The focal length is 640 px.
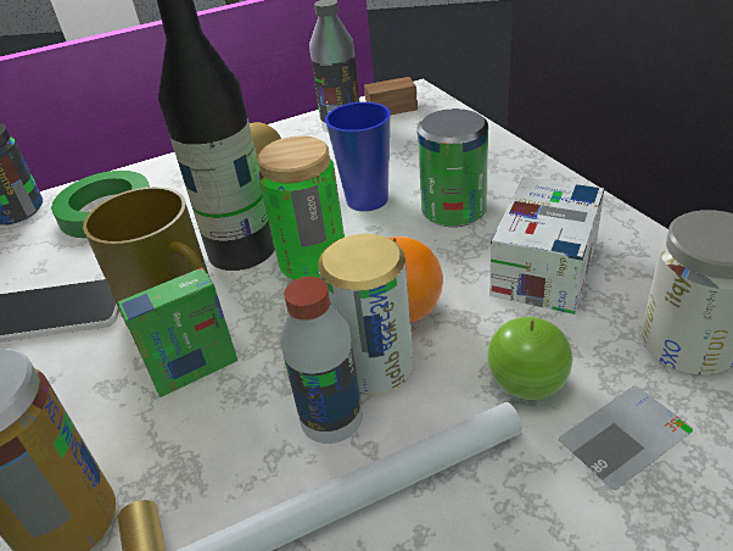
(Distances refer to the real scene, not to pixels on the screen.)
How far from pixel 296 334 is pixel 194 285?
0.416 ft

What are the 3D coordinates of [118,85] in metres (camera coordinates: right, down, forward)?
(-0.400, -0.306, 1.031)

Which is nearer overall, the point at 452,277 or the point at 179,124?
the point at 179,124

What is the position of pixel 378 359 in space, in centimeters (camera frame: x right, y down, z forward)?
(0.9, 6.5, 50.2)

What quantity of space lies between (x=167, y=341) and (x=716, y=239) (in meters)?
0.430

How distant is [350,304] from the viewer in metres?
0.467

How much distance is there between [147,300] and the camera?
0.513 metres

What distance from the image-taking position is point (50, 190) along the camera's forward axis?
2.808 ft

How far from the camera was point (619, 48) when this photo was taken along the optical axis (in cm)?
87.0

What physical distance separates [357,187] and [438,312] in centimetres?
19.6

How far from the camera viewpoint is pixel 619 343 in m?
0.550

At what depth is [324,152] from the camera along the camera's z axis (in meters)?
0.587

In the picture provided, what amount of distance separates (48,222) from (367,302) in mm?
520

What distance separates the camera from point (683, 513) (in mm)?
429

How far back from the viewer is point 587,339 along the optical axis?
1.827 feet

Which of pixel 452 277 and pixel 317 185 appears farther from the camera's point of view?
pixel 452 277
